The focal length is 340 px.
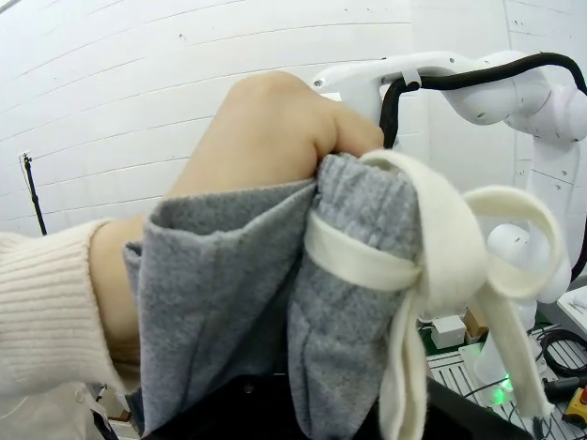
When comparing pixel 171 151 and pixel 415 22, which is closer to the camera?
pixel 415 22

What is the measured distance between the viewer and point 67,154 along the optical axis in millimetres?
1671

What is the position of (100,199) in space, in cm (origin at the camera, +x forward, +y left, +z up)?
(174.9, 112.0, 12.4)

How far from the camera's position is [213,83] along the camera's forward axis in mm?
1574

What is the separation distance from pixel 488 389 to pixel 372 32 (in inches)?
62.26

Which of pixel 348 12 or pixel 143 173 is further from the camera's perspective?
pixel 143 173

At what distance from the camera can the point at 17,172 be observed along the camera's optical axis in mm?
1699

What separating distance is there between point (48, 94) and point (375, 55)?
1871 mm

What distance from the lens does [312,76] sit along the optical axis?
1.560m

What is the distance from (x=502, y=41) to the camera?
4.570 ft

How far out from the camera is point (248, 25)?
148.6 cm

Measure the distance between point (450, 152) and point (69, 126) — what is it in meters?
2.103

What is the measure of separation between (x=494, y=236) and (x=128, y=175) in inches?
68.05

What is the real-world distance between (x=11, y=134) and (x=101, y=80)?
2.688 feet

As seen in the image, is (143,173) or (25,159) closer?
(25,159)

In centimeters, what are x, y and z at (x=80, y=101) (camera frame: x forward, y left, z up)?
(158.2, 120.7, 67.8)

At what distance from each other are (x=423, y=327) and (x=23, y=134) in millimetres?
2685

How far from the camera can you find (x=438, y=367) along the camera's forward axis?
0.794 metres

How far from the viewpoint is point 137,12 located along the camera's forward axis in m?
1.444

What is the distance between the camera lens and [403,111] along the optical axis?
1512mm

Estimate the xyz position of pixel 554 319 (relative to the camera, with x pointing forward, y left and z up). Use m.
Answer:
(0.829, -0.843, -0.316)
